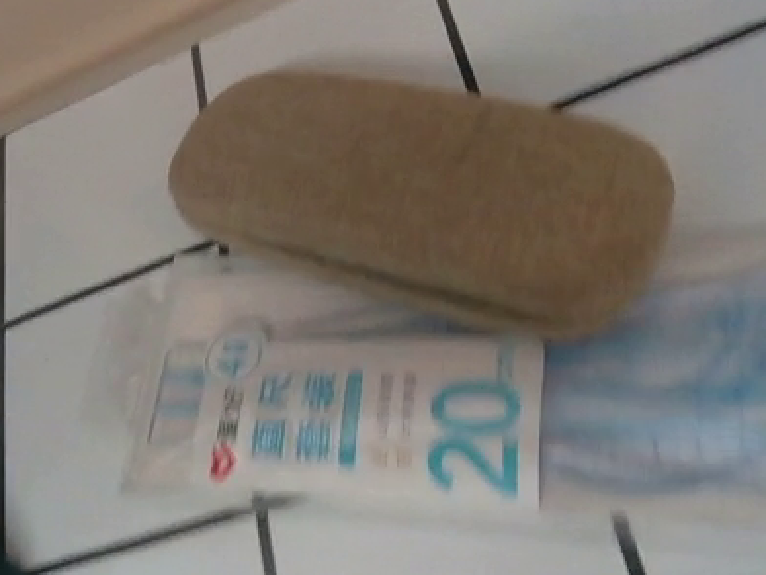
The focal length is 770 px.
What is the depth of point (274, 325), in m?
0.26
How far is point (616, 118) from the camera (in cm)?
23.9
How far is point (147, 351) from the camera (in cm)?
27.4
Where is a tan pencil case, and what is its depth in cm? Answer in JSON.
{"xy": [489, 212], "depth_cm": 20.0}
